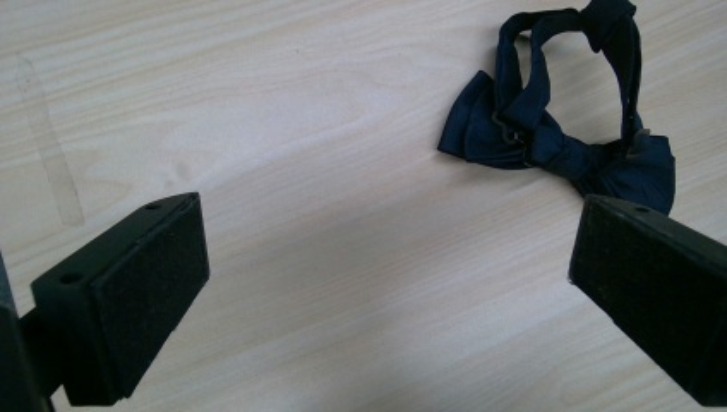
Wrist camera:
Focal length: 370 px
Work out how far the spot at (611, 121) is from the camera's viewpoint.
around 194 millimetres
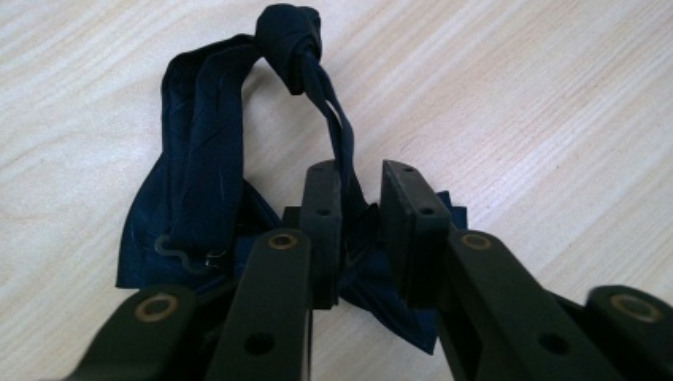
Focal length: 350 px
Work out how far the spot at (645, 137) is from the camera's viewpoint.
around 144 millimetres
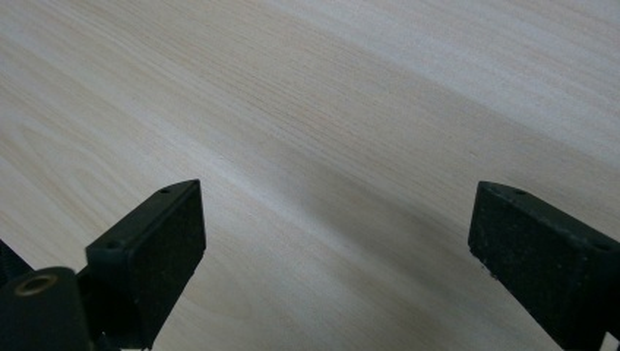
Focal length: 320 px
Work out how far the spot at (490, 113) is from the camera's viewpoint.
around 121 millimetres
